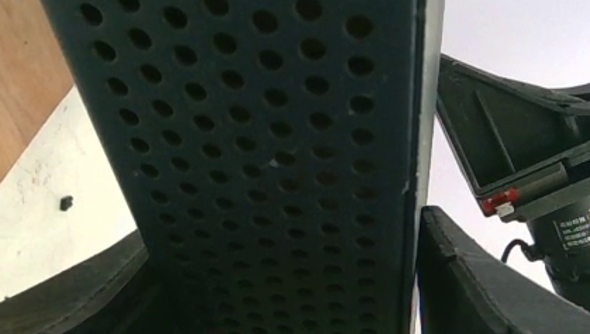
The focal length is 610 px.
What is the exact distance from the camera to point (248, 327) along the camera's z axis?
0.117m

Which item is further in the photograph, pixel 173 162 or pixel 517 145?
pixel 517 145

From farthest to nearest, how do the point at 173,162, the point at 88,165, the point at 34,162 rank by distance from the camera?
the point at 88,165 > the point at 34,162 > the point at 173,162

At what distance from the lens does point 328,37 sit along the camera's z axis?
7.0 centimetres

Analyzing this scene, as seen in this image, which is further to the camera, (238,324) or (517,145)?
(517,145)

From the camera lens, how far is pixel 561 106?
1.040ft

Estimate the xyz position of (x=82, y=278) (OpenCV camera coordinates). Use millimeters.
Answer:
(-33, 17, 97)

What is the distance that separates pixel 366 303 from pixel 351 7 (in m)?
0.056

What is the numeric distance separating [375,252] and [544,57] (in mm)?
778

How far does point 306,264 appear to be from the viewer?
0.100 m

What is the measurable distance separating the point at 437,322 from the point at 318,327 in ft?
0.071

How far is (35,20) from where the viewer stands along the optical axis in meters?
0.493

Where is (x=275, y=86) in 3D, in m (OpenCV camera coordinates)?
(-0.002, -0.010, 0.077)

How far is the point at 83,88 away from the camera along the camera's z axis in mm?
84

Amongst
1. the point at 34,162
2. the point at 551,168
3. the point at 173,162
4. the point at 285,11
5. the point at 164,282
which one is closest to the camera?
the point at 285,11

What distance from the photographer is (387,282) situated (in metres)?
0.100

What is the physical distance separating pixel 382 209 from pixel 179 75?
3.4 cm

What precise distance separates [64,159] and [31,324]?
0.567m

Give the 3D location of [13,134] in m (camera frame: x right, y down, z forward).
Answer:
(-0.227, -0.027, 0.502)

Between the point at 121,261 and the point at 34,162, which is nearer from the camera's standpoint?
the point at 121,261

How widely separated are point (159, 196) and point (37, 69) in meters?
0.465

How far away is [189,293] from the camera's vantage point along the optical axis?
0.374ft

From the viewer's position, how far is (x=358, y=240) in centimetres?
9.4
